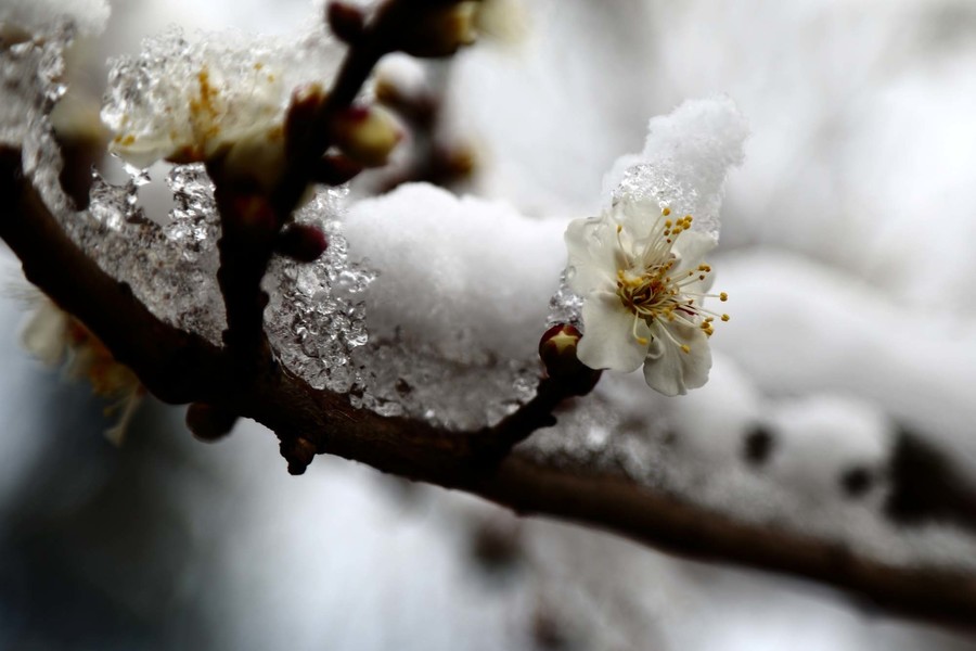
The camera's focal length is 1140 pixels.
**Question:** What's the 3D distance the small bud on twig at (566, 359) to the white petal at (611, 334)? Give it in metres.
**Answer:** 0.006

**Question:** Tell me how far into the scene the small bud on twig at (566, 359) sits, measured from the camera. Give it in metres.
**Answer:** 0.139

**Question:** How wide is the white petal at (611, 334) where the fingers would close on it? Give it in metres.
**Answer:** 0.009

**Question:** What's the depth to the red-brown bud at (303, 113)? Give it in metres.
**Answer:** 0.137

